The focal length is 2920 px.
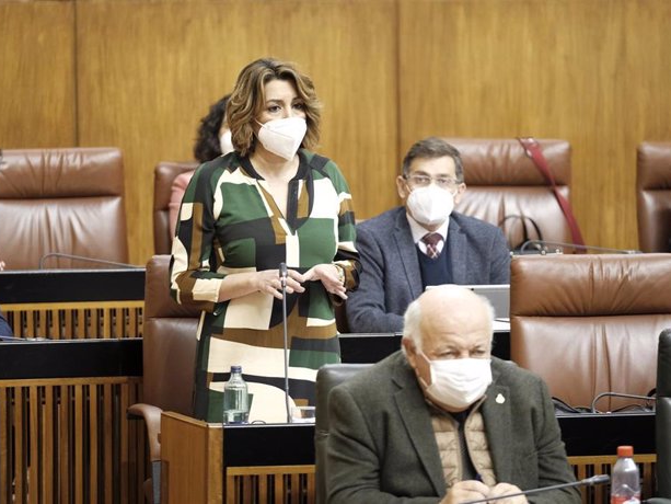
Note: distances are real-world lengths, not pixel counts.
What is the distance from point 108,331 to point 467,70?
5.39 metres

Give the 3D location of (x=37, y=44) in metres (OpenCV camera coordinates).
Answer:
(-1.53, -1.07, 15.00)

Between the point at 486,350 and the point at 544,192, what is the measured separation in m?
7.27

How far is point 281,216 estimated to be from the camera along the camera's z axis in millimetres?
6965

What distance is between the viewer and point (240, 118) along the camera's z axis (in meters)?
7.03

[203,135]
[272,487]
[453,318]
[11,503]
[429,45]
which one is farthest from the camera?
[429,45]

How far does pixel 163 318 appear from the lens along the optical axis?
844cm

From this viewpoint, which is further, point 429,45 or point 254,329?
point 429,45

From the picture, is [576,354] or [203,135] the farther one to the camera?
[203,135]

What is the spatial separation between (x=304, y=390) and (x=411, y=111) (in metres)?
8.37

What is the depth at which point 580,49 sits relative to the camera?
49.8ft

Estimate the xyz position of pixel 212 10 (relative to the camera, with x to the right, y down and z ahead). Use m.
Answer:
(-0.63, -1.24, 14.96)

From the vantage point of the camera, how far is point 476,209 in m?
12.6

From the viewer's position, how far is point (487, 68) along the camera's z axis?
49.8ft

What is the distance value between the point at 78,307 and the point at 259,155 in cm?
319

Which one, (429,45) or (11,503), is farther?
(429,45)

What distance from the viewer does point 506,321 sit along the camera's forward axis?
8665mm

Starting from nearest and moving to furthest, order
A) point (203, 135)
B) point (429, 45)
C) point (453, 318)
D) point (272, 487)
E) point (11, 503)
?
point (453, 318), point (272, 487), point (11, 503), point (203, 135), point (429, 45)

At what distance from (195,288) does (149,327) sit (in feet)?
5.10

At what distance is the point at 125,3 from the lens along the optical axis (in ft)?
48.9

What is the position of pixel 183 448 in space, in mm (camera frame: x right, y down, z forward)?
(-345, 446, 6632)

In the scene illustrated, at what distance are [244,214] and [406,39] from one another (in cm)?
821

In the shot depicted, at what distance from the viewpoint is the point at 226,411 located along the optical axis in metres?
6.79
